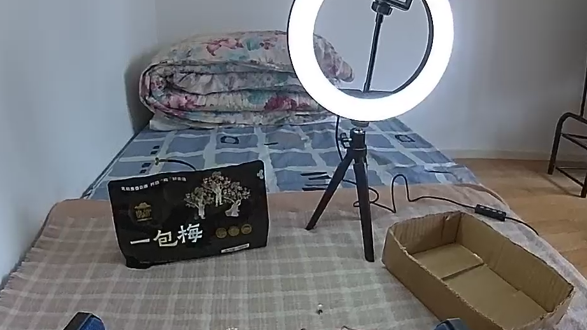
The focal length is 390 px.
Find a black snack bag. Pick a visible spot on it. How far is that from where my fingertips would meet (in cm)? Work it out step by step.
Where the fingertips would meet: at (263, 309), depth ≈ 13.1 cm
Black snack bag: at (186, 215), depth ≈ 58.1 cm
Ahead = object depth - fingertip depth = 58.1 - 13.1 = 45.0 cm
Right of the fingertips ≈ -11.5 cm
Down from the fingertips ≈ -2.3 cm
Straight-line distance = √(ahead² + right² + down²) = √(45.0² + (-11.5)² + (-2.3)²) = 46.5 cm
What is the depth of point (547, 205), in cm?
146.3
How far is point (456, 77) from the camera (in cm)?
179.9
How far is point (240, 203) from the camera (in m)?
0.598
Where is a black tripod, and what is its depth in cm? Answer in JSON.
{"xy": [384, 5], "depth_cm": 46.2}
